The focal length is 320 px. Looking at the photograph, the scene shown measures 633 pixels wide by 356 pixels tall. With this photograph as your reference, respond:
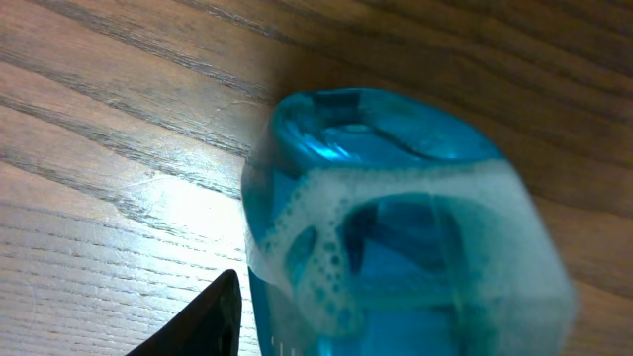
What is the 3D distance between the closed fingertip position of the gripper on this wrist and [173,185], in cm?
5.4

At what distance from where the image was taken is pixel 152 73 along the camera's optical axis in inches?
3.48

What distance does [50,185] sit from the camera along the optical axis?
0.098 metres

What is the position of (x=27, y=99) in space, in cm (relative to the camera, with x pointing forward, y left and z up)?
(8.9, 8.0, 2.2)

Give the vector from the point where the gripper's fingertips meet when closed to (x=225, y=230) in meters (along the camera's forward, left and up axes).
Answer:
(0.012, 0.029, 0.017)

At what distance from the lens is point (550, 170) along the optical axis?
10.3 centimetres

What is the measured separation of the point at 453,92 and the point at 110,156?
10.4 cm

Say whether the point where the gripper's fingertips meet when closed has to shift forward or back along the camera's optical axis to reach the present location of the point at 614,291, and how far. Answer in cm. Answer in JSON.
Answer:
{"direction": "forward", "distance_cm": 2.7}

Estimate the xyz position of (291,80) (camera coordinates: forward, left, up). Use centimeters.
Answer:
(9.1, 0.6, 2.7)

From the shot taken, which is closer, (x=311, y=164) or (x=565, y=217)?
(x=311, y=164)

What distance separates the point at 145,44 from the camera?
0.281ft

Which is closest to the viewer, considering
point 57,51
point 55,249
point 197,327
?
point 197,327

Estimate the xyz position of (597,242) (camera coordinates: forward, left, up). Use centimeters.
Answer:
(11.4, -10.2, -2.4)

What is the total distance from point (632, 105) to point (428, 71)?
0.213 feet

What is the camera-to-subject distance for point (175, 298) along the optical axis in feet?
0.378

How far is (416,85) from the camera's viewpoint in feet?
0.303

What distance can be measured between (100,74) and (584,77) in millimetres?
139

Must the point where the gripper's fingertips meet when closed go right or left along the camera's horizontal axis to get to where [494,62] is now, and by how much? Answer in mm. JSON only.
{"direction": "right", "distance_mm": 52}

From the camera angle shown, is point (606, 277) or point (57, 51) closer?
point (57, 51)

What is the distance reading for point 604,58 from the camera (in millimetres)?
92

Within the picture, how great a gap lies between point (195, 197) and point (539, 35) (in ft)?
0.366

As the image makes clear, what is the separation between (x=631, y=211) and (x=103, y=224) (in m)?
0.179

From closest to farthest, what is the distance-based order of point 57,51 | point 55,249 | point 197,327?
1. point 197,327
2. point 57,51
3. point 55,249

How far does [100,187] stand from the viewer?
9.9 centimetres

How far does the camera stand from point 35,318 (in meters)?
0.116

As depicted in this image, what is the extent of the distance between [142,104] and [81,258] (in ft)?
0.195

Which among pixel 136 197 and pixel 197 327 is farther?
pixel 136 197
